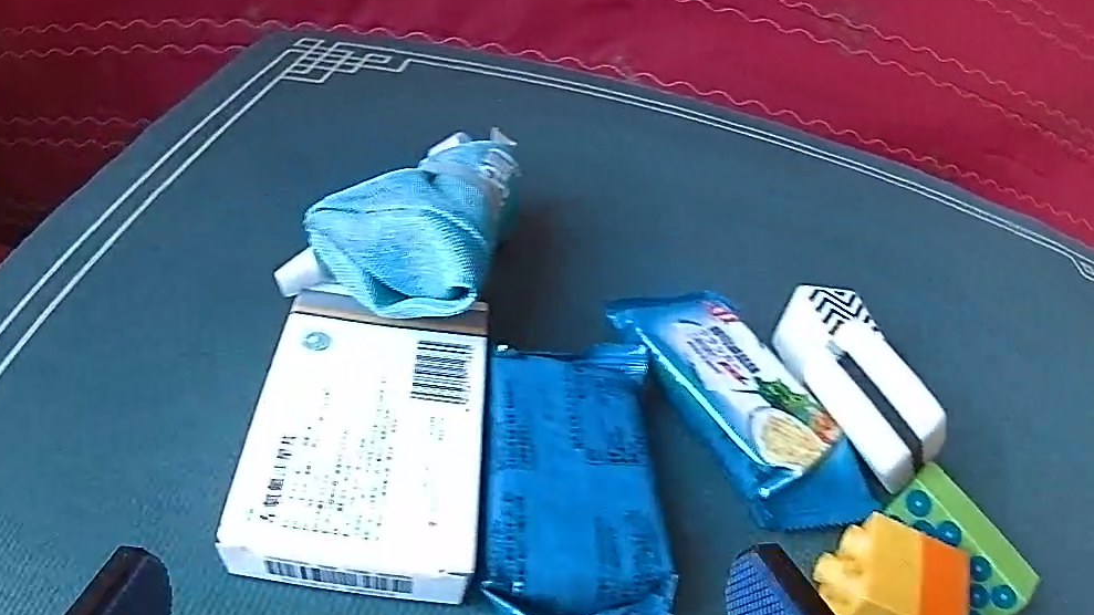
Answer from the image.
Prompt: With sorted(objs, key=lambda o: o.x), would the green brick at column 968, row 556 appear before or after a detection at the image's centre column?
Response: after

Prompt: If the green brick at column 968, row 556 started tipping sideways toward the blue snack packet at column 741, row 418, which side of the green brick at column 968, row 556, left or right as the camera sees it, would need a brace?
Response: left

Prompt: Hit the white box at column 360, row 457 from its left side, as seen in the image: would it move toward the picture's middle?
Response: yes

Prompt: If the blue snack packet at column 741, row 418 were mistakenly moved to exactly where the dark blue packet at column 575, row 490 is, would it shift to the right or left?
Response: left

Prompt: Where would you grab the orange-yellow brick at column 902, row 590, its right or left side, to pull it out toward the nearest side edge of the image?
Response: right

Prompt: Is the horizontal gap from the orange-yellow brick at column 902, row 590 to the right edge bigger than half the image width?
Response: no

